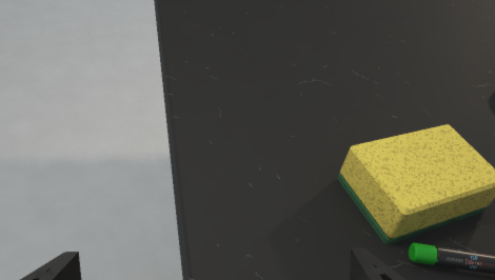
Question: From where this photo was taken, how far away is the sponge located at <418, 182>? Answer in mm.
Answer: 307 millimeters.

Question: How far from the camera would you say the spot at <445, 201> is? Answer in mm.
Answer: Its depth is about 302 millimeters.

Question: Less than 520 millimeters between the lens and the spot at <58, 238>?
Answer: no

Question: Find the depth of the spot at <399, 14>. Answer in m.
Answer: The camera is 0.558 meters from the spot at <399, 14>.

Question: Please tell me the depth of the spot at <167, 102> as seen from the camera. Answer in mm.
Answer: It's 392 millimeters away.

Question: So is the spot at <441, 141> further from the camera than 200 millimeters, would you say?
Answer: yes

